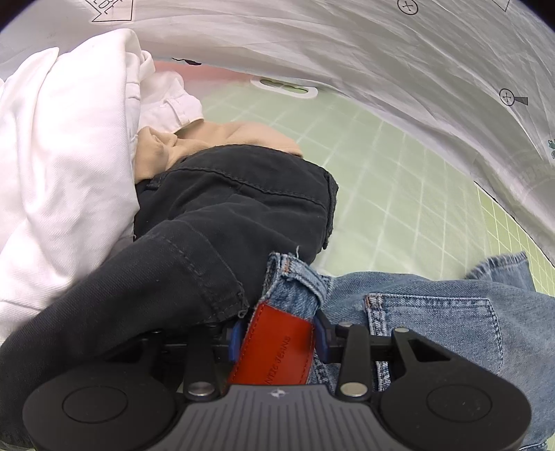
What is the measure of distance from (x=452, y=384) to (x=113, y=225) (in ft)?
0.395

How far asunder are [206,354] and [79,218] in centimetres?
6.2

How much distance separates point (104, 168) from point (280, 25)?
0.831ft

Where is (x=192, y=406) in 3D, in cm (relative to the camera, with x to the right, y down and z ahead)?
(-2.1, 3.9, 4.8)

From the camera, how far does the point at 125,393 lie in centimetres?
4.7

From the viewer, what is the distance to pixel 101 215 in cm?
7.3

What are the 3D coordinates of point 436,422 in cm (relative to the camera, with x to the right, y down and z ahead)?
(3.4, 4.0, 3.7)

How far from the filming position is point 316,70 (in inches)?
9.88

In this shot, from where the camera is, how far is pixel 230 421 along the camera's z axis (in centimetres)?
4.5

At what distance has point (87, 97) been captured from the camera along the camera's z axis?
0.221 ft

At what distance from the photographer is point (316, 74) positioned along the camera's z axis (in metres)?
0.255

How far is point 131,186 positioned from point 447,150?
38.5 cm

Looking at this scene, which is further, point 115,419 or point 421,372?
point 421,372

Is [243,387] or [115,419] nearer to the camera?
[115,419]

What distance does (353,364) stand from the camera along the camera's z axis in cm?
6.8

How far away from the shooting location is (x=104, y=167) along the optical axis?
0.238 ft

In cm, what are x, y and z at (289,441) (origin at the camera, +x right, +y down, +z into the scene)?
(0.2, 4.0, 3.9)

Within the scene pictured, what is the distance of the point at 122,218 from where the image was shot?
8.2 centimetres

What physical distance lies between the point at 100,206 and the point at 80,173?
1.4 cm

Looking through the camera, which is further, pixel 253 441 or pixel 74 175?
pixel 74 175
